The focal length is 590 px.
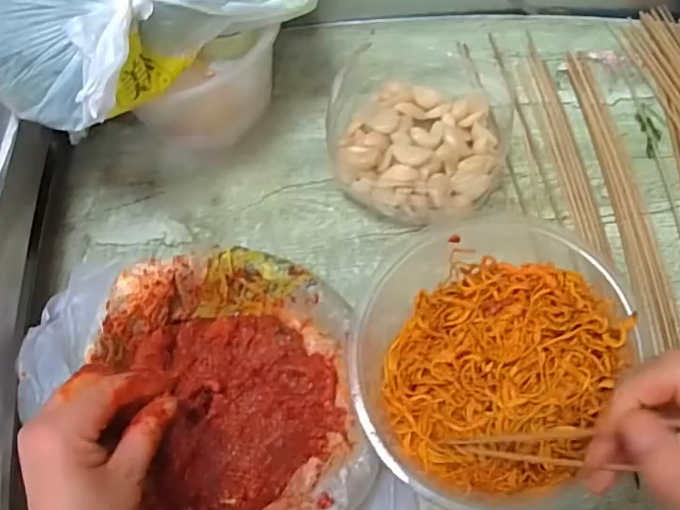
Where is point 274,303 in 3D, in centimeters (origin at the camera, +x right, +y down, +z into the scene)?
(-4.6, 3.4, 41.5)

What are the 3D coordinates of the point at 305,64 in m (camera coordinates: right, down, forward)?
(-0.034, -0.191, 0.568)

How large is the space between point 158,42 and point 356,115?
0.18 m

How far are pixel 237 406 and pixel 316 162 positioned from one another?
8.76 inches

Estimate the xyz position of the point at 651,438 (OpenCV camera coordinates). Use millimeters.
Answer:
(124, 71, 203)

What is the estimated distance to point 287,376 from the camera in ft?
1.37

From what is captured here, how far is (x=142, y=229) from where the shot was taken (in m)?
0.50

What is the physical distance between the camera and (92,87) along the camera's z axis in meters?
0.32

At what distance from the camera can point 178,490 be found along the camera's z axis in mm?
386

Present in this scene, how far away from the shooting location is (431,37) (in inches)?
22.38

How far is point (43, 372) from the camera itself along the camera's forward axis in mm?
410

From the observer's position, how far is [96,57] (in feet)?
1.08

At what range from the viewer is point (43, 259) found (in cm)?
49.9

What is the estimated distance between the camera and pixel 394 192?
454 millimetres
